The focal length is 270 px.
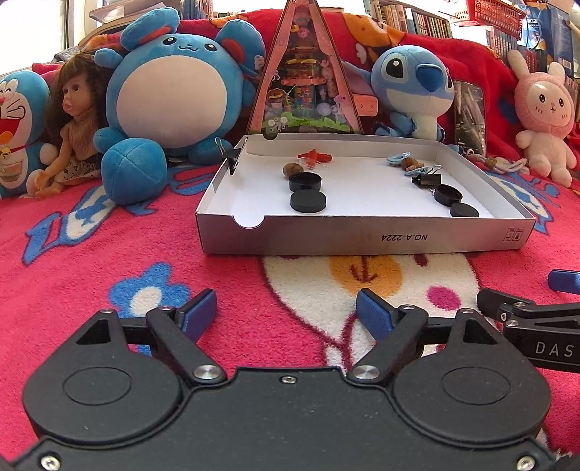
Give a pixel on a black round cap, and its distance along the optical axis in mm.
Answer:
(306, 181), 267 mm

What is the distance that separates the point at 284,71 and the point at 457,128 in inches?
13.45

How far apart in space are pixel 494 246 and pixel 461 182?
0.483 feet

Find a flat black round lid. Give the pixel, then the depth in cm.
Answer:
[308, 201], 24.4 cm

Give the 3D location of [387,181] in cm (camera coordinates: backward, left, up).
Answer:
(-30.5, -11.8, 5.5)

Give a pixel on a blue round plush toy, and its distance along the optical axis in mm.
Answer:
(174, 90), 279 mm

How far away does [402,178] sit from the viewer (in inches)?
12.38

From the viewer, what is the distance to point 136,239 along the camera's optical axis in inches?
8.24

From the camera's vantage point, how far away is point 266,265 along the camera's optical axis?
0.189 m

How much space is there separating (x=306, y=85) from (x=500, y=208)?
300 mm

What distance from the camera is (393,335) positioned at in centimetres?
7.7

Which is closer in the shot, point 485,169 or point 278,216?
point 278,216

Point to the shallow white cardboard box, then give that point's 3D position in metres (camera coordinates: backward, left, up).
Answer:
(362, 235), at (-0.182, -0.051, -0.005)

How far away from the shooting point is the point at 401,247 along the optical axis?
18.8 cm

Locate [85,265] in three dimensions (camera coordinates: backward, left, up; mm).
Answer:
(-180, 171, -32)

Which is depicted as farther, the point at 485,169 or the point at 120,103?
the point at 485,169

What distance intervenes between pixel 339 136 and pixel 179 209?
0.784 feet

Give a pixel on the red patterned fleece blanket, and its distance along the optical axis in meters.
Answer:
(90, 261), 0.185 meters

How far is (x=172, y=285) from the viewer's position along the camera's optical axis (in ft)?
0.562

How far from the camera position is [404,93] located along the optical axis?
1.103 feet

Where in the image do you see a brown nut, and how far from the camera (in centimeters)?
(293, 169), 28.6 centimeters

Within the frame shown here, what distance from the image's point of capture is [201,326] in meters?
0.119

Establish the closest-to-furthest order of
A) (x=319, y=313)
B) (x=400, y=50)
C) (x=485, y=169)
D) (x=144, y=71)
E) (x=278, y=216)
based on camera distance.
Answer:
(x=319, y=313), (x=278, y=216), (x=144, y=71), (x=400, y=50), (x=485, y=169)
